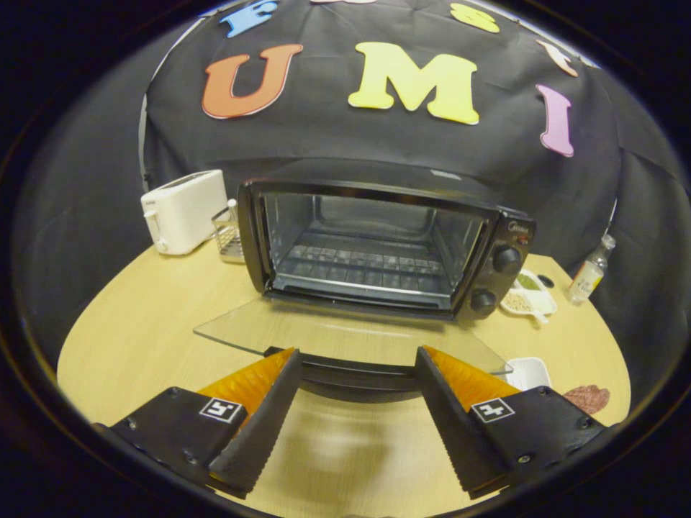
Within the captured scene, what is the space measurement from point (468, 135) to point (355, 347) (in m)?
0.64

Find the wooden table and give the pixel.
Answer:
(139,338)

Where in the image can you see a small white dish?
(527, 373)

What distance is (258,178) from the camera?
229mm

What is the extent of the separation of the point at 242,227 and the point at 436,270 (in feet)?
0.97

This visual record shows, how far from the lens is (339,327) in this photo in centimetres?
30.3

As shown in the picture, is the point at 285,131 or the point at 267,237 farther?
the point at 285,131

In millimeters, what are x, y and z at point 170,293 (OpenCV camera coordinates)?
(-320, 69, 327)

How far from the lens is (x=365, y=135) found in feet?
1.68

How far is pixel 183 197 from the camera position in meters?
0.37

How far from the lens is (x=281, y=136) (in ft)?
1.70

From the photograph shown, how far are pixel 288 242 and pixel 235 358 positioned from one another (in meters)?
0.21

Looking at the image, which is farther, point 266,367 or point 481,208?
point 481,208

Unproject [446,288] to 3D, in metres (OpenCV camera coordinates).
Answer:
(0.146, 0.050, 0.312)

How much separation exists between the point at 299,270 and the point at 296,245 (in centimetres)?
6.0

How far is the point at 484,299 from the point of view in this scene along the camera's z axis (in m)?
0.25

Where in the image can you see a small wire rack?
(227, 234)

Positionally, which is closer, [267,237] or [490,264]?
[490,264]

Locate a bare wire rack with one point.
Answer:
(362, 266)

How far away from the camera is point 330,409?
0.19 meters

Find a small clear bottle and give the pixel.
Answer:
(589, 272)

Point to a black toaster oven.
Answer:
(384, 248)

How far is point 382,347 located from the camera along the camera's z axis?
27.2 cm
